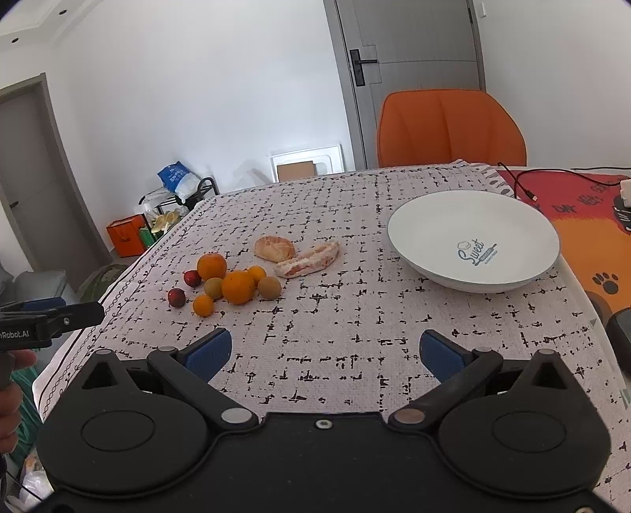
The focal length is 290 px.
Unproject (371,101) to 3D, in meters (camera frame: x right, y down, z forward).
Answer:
(0.273, -0.938, 1.540)

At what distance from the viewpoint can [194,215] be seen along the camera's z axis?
0.612 metres

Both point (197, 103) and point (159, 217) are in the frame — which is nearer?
point (197, 103)

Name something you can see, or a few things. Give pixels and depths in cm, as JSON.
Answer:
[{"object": "white bowl", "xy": [473, 236], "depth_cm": 33.6}]

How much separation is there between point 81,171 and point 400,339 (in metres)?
2.965

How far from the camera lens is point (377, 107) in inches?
61.43

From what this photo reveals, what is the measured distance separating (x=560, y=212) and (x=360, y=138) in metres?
1.490

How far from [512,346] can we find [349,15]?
1.797 metres

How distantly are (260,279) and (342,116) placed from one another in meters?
1.582

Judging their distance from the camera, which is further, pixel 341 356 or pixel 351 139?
pixel 351 139

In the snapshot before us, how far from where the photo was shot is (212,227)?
0.532m

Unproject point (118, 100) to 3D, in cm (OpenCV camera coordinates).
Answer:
(-161.3, -125.1, 162.7)

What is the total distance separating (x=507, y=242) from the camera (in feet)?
1.017

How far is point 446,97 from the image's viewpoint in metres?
0.757

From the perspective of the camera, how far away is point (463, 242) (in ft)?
1.095

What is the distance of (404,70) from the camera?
4.599ft

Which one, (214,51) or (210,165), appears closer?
(214,51)

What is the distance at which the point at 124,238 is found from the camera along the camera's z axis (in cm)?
216.8
